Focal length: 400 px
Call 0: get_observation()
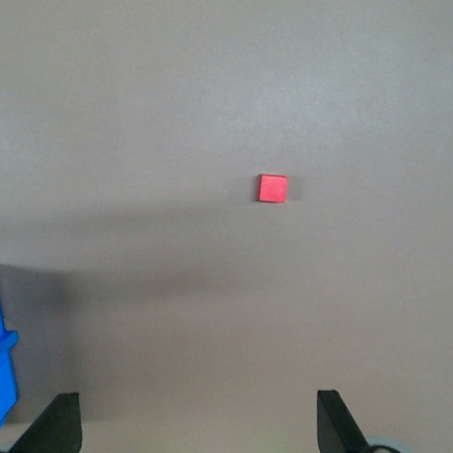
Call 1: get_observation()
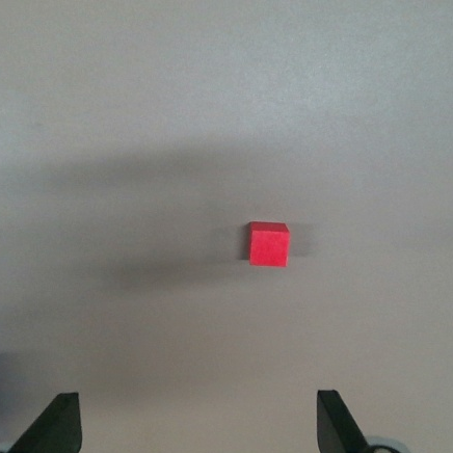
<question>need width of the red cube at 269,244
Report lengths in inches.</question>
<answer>1.5 inches</answer>
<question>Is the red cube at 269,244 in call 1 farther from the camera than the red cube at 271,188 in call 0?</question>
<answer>No</answer>
